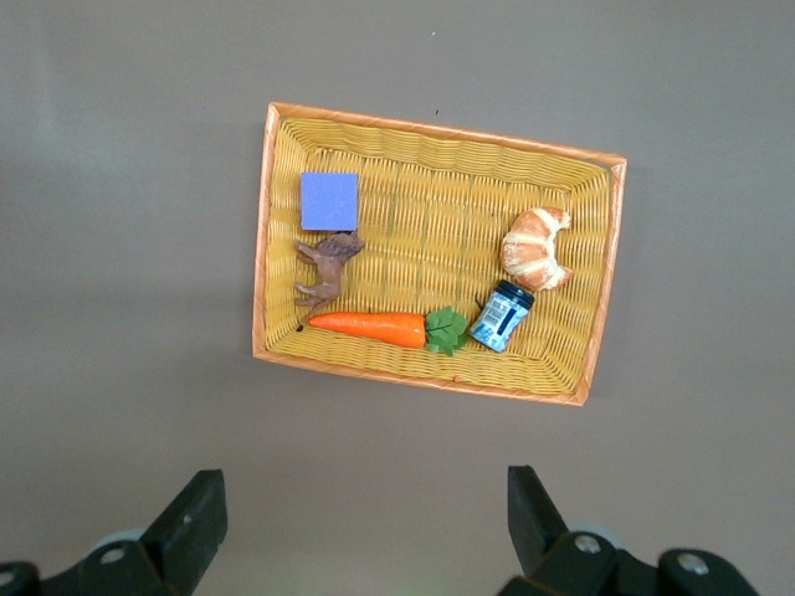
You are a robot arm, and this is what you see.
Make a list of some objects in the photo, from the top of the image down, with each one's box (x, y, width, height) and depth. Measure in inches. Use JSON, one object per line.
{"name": "yellow wicker basket", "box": [252, 103, 374, 302], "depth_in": 22.9}
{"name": "blue square block", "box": [301, 173, 57, 58], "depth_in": 20.4}
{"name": "croissant", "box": [501, 207, 73, 84], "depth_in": 21.5}
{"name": "blue jar", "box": [468, 281, 66, 72], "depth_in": 22.0}
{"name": "orange toy carrot", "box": [308, 307, 159, 48], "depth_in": 22.5}

